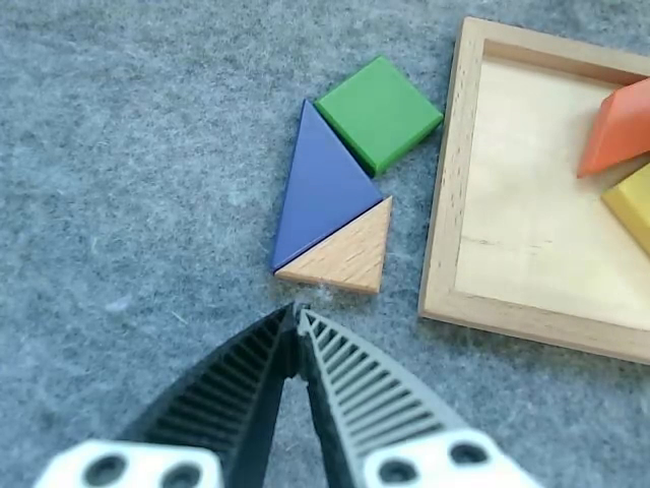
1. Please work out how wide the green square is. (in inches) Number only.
1.3
